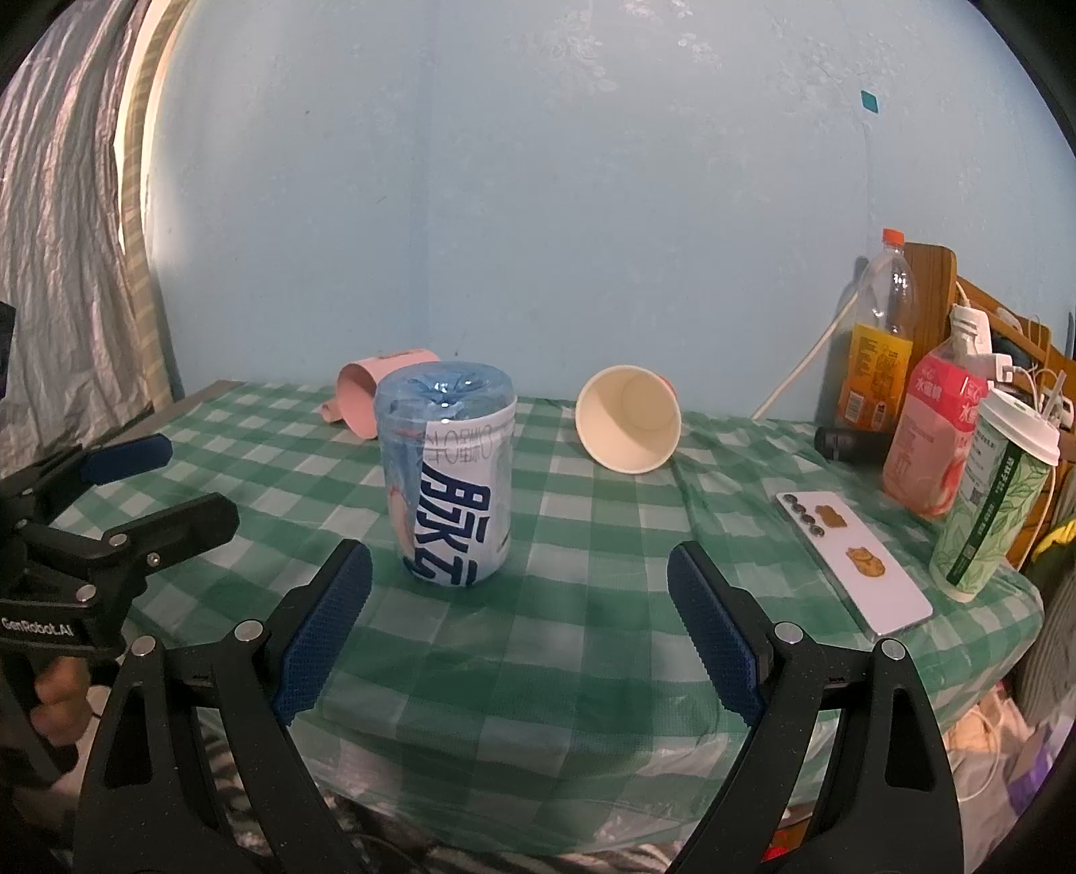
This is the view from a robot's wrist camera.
Ignore everything else; how wide is the paper cup (m)? -> 0.089 metres
In terms of depth, which comes first from the camera: the white phone or the paper cup? -> the white phone
